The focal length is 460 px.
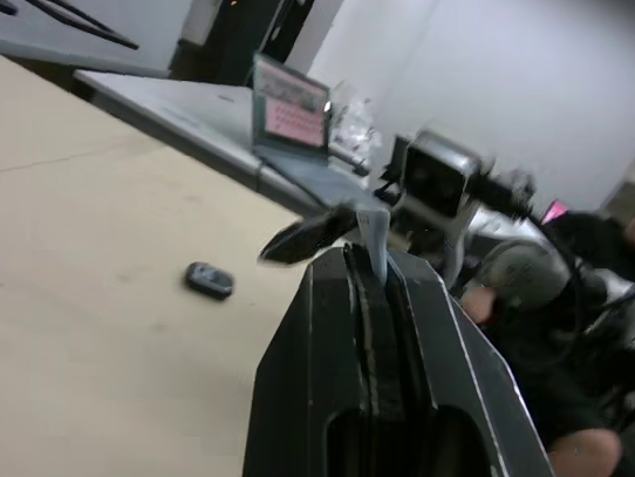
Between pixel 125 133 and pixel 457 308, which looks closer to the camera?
pixel 457 308

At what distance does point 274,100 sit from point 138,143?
0.53 m

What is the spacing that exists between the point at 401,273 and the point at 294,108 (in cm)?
115.0

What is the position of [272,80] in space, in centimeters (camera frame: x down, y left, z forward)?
(-38.4, 11.4, 109.4)

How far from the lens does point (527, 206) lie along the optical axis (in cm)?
27.1

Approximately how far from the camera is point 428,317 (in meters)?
0.07

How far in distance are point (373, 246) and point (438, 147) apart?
19.6 centimetres

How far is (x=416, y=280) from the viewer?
0.07 m

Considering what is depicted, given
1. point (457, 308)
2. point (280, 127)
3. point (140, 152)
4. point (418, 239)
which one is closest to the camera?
point (457, 308)

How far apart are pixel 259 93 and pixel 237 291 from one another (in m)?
0.75

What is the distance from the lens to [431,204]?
273mm

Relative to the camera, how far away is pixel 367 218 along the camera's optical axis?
0.08 metres

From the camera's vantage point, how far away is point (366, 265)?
0.08 meters

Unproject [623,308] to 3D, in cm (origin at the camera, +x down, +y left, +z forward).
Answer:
(5.3, -22.8, 33.0)

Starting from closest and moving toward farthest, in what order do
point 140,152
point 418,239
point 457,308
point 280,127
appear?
1. point 457,308
2. point 418,239
3. point 140,152
4. point 280,127

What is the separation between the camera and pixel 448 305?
6.9 centimetres

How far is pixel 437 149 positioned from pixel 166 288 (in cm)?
22.7

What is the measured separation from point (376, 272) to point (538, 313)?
327mm

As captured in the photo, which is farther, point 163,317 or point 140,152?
point 140,152

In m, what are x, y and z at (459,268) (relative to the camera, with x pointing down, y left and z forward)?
(0.020, -0.092, 0.297)

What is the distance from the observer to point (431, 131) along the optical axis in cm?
26.5

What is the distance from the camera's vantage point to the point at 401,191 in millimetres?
288

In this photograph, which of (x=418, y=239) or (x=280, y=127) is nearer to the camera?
(x=418, y=239)
